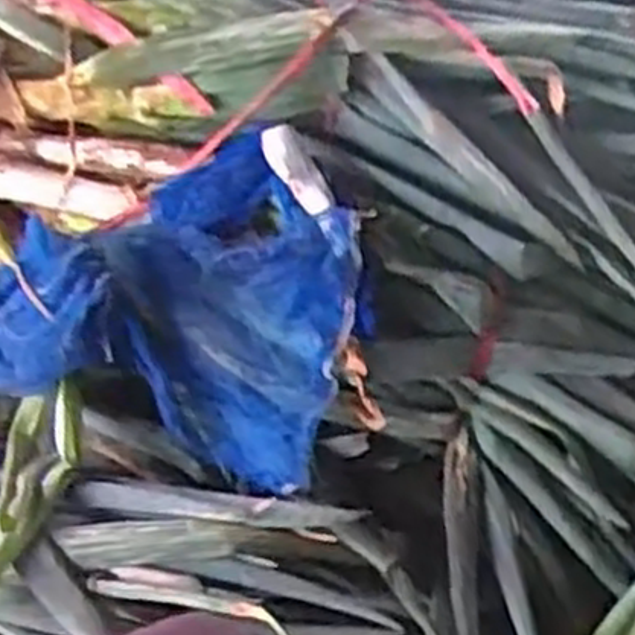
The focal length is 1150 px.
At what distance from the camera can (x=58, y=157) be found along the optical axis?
995 millimetres

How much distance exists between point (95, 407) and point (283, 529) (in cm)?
19.2

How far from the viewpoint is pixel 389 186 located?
102.3cm

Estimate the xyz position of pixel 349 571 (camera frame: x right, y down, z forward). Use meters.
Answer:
(0.026, 0.202, 0.899)

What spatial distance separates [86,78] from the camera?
0.976 meters

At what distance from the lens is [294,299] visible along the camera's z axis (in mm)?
897

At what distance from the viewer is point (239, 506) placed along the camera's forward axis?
864mm

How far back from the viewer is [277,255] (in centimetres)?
90.4

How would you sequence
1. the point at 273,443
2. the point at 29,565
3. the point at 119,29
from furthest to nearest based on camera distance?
the point at 119,29, the point at 273,443, the point at 29,565

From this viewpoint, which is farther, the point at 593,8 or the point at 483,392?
the point at 593,8

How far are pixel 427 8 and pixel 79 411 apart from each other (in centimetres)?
46.3

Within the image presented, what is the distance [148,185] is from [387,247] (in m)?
0.216

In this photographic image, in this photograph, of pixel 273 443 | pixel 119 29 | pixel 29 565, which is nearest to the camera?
pixel 29 565

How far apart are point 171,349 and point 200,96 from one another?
0.221 meters

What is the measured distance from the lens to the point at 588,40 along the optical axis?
1.057m

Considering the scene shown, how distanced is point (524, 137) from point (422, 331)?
262 millimetres

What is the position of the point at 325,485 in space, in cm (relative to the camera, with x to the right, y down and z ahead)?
(0.6, 14.2, 96.2)

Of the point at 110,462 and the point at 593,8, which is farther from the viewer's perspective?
the point at 593,8

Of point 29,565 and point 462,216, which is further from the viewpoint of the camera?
point 462,216

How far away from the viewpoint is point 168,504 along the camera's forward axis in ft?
2.822

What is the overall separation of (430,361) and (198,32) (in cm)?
33.0

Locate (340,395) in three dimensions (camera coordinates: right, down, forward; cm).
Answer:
(1.8, 6.2, 90.5)

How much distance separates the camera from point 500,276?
0.966 metres
